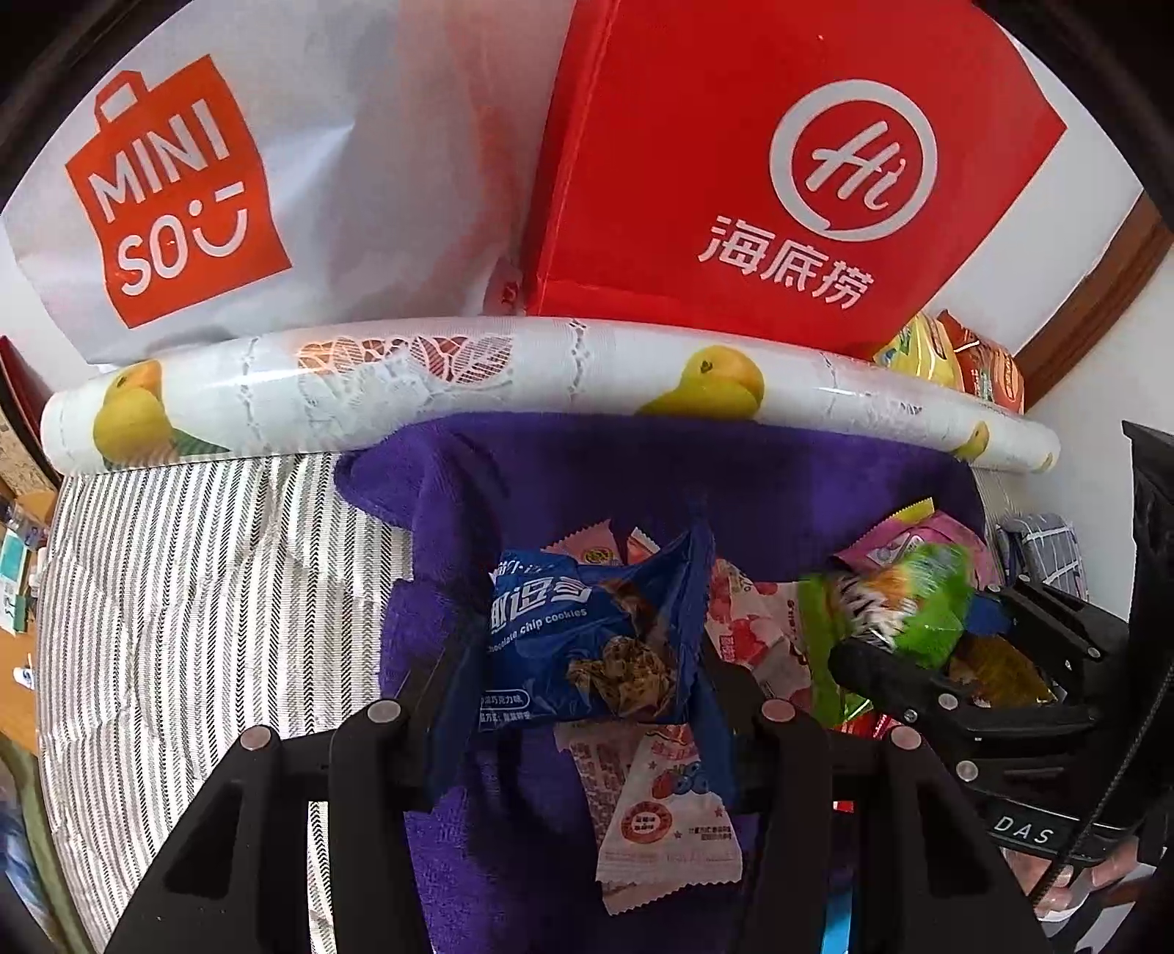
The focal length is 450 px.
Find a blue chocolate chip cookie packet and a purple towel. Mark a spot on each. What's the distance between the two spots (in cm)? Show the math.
Blue chocolate chip cookie packet: at (585, 641), depth ≈ 10.5 cm
Purple towel: at (503, 856), depth ≈ 10.5 cm
Difference in the image plane ≈ 7.7 cm
Depth difference = 10.5 - 10.5 = 0.0 cm
Straight-line distance = √(difference in the image plane² + depth difference²) = √(7.7² + 0.0²) = 7.7 cm
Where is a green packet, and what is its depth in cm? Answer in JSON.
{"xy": [910, 607], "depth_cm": 12.3}
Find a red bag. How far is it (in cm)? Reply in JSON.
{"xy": [776, 170], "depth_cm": 12.6}
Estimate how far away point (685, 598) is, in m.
0.11
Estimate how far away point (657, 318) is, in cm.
20.4
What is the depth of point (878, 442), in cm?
21.2
